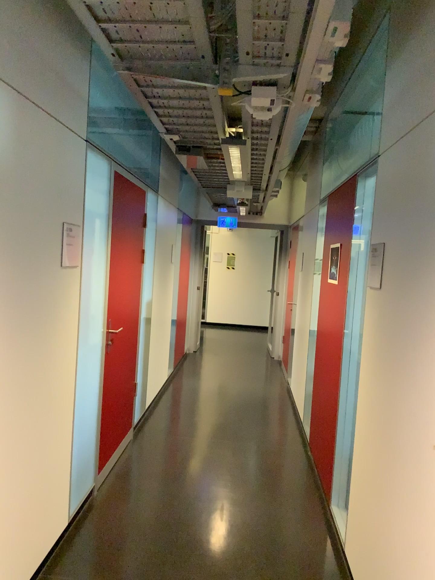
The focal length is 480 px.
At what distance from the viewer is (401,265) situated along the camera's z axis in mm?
1916

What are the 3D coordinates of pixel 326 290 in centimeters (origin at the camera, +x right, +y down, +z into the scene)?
(84, 5, 368)

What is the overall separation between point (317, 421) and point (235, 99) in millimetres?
2309

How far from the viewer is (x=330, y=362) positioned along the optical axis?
11.1ft

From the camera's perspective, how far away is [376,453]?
2.10 meters

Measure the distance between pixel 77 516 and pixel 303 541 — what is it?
1.31 meters

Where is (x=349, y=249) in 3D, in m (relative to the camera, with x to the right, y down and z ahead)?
(0.88, -0.23, 3.21)

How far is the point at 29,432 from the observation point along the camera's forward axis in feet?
6.76

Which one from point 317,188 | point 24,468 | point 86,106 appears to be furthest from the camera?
point 317,188

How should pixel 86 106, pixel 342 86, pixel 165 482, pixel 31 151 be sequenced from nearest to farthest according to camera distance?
pixel 31 151 < pixel 86 106 < pixel 165 482 < pixel 342 86

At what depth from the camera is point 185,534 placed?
2.74 m

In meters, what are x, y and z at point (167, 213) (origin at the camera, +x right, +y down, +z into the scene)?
(-0.50, -0.73, 4.96)

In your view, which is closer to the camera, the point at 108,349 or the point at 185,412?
the point at 108,349

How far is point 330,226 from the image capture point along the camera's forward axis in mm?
3857

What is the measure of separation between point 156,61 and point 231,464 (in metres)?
2.91

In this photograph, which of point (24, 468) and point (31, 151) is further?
point (24, 468)

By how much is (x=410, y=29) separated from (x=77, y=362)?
7.23ft

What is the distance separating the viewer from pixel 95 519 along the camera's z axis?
283 centimetres

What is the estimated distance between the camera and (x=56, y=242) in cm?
218

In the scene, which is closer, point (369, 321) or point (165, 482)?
point (369, 321)

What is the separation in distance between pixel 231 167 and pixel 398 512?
2.70m

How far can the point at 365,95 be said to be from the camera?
14.2 feet

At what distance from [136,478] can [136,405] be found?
1.13 meters
